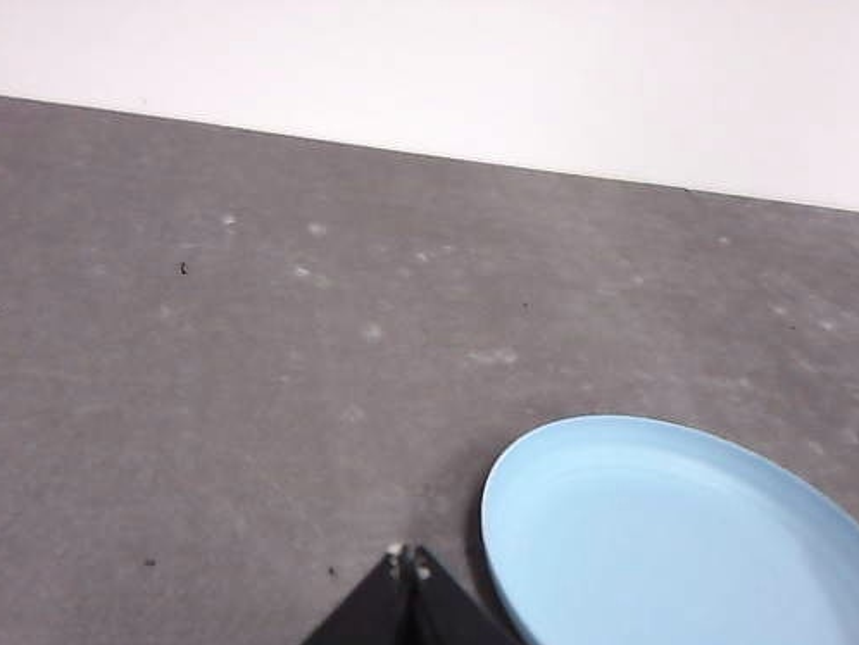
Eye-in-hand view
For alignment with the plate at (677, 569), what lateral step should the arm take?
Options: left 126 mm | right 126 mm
right 126 mm
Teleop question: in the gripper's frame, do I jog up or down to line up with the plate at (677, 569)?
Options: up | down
down
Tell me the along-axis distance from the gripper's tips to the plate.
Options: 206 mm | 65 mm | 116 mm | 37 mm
206 mm
